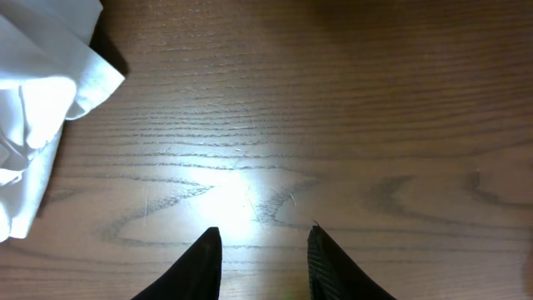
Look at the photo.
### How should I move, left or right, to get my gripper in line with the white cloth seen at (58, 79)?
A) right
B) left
B

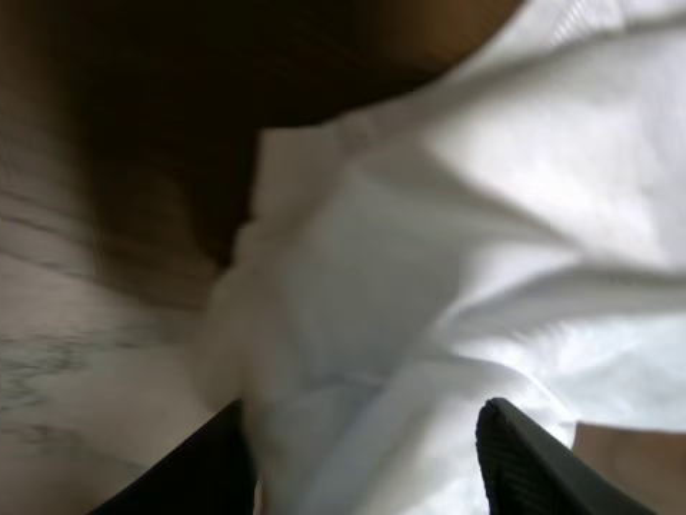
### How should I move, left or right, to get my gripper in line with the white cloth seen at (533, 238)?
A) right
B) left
A

